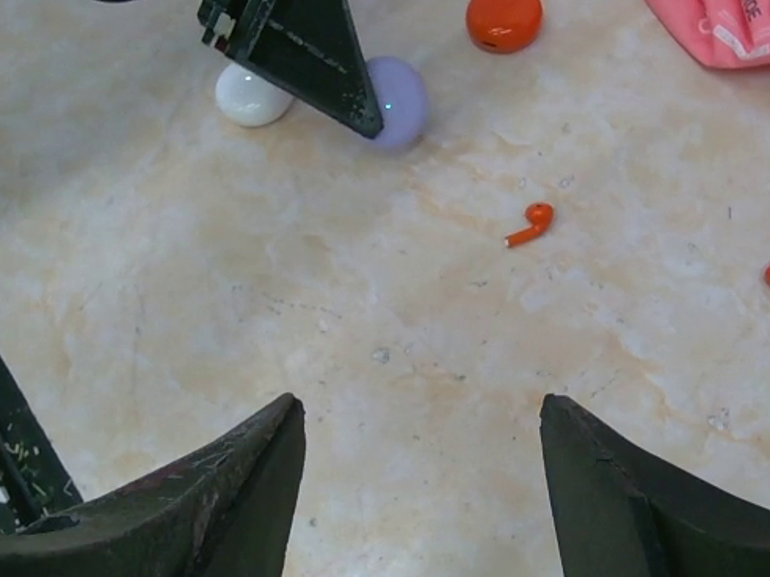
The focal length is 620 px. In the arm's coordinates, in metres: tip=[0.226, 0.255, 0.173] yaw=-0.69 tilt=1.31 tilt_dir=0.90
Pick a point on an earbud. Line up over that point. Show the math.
Earbud: pixel (538, 214)
Going straight down, the gripper lands at: (458, 503)
Offset right in the picture ≈ 0.047 m
Offset up in the picture ≈ 0.153 m
Picture right, in the arm's axes = (cos(yaw), sin(yaw)) = (cos(-0.69), sin(-0.69)) = (0.771, -0.637)
Picture up, in the arm's axes = (-sin(yaw), cos(yaw)) = (0.637, 0.771)
Move = offset right × picture right + offset up × picture up = 0.047 × (0.771, -0.637) + 0.153 × (0.637, 0.771) = (0.134, 0.088) m
Goal = tip + move = (0.226, 0.255) + (0.134, 0.088) = (0.360, 0.343) m
Distance to move = √(0.134² + 0.088²) = 0.160 m
Lined up before the move (within 0.02 m)? 0.160 ≥ 0.02, so no
